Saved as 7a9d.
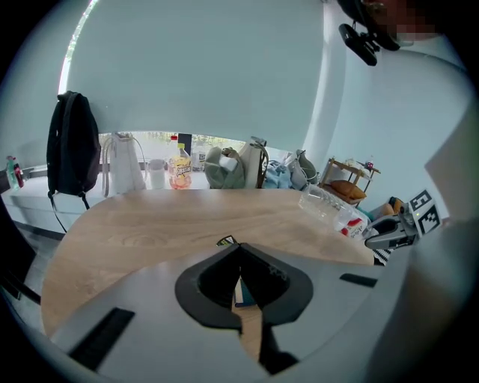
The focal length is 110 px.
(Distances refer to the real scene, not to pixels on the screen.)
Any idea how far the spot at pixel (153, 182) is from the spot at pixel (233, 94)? 59cm
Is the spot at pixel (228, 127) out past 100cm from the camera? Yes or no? no
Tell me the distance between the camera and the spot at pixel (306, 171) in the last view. 74cm
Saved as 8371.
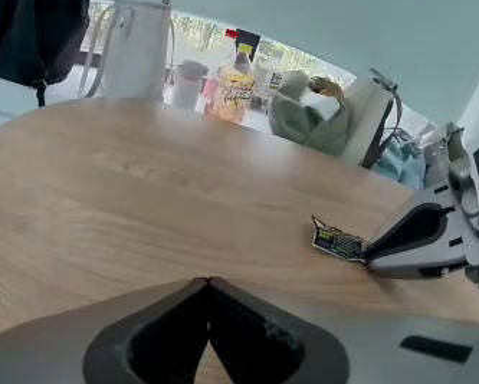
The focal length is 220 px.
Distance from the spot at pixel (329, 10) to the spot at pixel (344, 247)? 62cm
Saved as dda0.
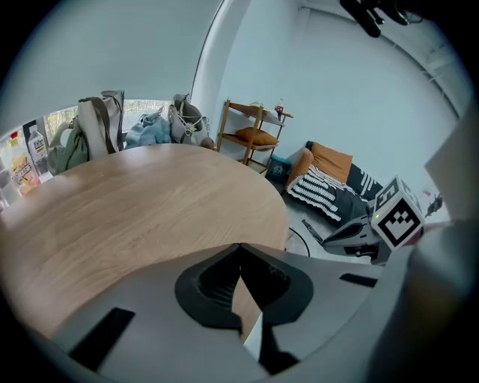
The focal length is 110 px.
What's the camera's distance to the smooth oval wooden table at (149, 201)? 16cm
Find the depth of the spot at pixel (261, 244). 16cm
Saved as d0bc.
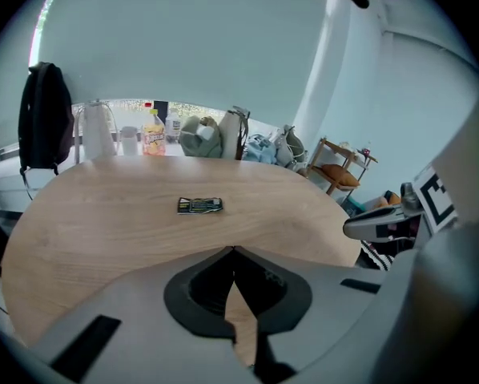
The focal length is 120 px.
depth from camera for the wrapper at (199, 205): 22cm
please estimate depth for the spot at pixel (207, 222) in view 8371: 19cm
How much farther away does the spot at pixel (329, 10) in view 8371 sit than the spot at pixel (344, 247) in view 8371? 25cm
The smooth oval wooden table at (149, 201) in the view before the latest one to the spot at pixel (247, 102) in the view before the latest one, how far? 103cm
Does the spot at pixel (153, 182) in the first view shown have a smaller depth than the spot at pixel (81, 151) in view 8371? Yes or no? no
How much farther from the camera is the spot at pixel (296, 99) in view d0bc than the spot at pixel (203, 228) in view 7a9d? 45cm
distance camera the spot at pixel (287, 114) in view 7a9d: 65cm
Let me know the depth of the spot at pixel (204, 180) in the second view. 24cm
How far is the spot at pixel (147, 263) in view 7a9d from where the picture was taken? 14cm
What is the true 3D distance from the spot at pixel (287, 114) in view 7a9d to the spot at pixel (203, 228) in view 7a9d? 84cm
